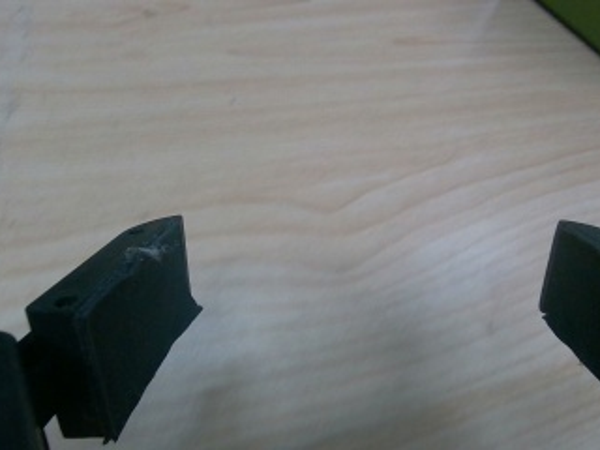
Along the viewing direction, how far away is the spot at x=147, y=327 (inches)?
3.1 in
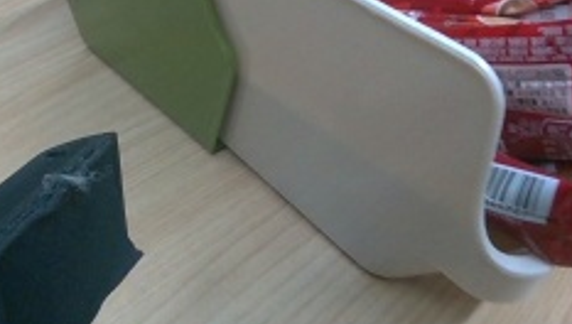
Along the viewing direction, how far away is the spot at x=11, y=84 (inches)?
11.1 in
